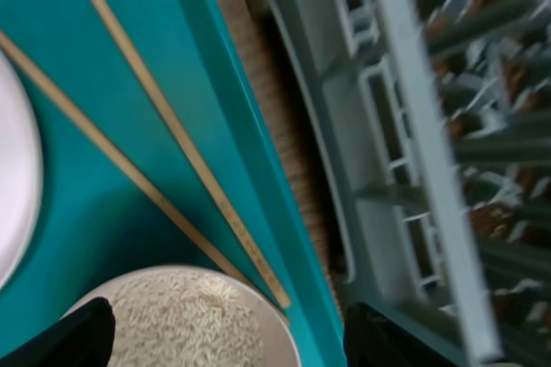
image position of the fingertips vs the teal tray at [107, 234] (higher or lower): lower
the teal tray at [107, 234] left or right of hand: left
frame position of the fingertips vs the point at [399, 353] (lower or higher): higher
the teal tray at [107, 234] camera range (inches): 8
